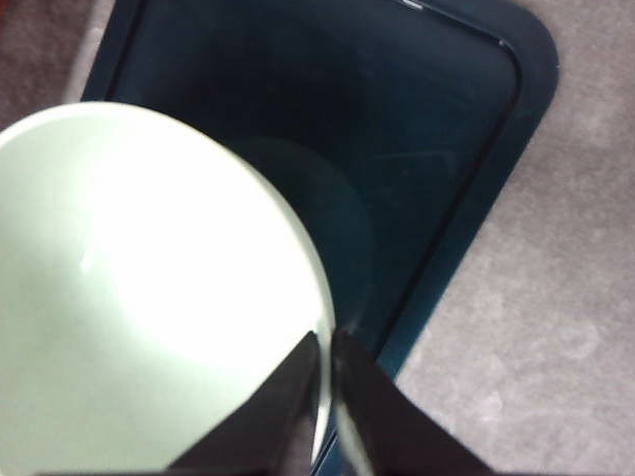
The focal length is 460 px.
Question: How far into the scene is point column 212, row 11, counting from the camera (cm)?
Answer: Roughly 17.5 cm

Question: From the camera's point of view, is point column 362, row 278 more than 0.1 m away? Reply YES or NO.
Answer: YES

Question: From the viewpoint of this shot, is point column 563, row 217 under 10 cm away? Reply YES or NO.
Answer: NO

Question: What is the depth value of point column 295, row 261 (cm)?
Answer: Roughly 11.0 cm

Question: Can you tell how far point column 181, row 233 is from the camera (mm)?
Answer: Roughly 162 mm

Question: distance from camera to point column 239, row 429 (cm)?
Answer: Roughly 7.8 cm

